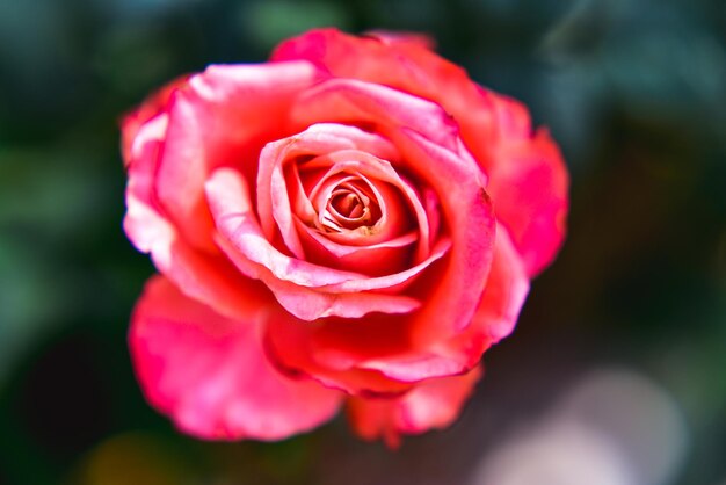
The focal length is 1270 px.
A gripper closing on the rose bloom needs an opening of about 3.7in.
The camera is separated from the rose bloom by 9.9in.
